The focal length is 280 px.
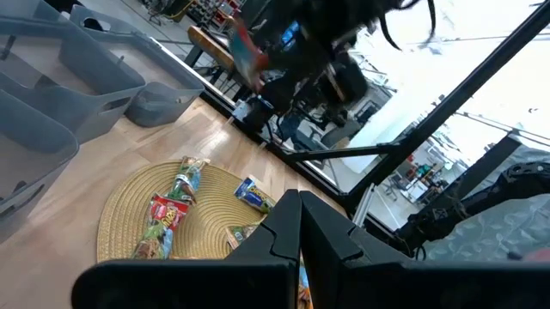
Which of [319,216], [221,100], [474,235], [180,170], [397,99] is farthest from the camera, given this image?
[397,99]

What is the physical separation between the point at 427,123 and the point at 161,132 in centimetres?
62.2

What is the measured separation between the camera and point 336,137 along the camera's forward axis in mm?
2488

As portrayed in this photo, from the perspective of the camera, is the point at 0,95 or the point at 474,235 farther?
the point at 474,235

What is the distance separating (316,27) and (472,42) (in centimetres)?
362.0

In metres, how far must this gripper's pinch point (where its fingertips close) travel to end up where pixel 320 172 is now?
0.715

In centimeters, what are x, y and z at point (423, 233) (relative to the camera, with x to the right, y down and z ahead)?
(41.1, 21.5, 77.9)

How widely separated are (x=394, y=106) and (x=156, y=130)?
3.459m

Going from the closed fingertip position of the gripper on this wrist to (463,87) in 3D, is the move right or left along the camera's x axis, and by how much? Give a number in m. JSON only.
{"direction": "right", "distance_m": 0.433}

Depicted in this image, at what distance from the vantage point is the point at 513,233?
4.564ft

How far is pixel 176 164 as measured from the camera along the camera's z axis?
0.394 m

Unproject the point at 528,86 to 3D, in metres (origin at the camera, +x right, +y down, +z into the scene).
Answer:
(1.870, -0.527, 2.048)

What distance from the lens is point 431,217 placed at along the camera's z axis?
76.9 cm

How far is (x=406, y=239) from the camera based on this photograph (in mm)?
802

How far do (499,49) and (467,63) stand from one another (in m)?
3.006

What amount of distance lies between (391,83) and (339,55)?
349.3 centimetres

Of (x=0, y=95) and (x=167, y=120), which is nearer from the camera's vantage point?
(x=0, y=95)

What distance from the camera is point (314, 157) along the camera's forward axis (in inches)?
30.35

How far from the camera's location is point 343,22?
27.0cm

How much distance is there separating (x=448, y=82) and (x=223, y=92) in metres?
3.255

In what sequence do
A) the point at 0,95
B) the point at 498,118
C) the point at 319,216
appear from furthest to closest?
the point at 498,118 > the point at 0,95 > the point at 319,216

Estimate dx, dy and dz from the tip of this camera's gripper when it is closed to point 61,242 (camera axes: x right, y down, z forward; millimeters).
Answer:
(-179, 48, 106)

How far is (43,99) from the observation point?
24.9cm

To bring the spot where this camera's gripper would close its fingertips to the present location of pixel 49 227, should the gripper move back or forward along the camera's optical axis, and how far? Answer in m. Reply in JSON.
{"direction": "forward", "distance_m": 0.108}

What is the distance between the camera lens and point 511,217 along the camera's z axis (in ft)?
4.713

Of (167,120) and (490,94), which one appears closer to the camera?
(167,120)

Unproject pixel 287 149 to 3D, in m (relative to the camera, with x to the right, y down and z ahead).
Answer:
(0.026, -0.019, 0.748)
